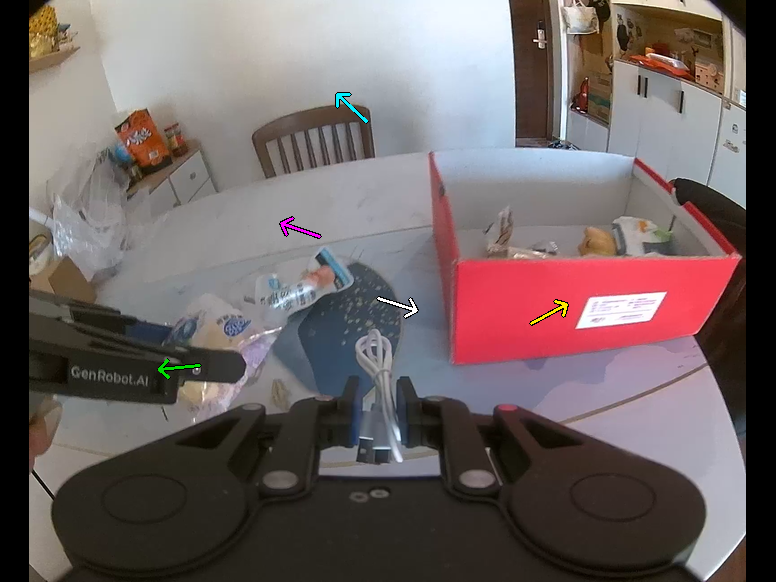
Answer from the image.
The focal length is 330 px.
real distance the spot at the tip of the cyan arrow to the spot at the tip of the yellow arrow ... 120.9 cm
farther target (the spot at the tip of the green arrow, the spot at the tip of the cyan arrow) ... the spot at the tip of the cyan arrow
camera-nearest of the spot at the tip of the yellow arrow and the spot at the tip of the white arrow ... the spot at the tip of the yellow arrow
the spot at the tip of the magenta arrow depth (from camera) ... 50.2 cm
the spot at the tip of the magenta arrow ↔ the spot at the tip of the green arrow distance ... 43.0 cm
